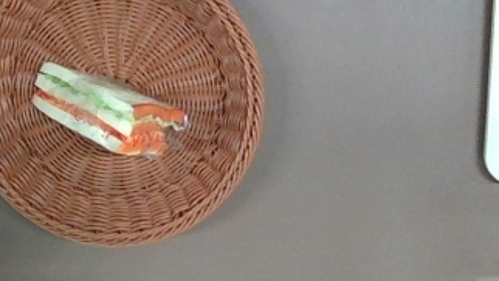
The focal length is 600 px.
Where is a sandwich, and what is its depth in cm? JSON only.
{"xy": [104, 111], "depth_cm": 52.0}
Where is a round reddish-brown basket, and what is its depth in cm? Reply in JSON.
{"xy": [25, 42], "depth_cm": 60.4}
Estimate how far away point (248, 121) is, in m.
0.60
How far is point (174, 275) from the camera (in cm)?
67.6
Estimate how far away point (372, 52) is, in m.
0.64
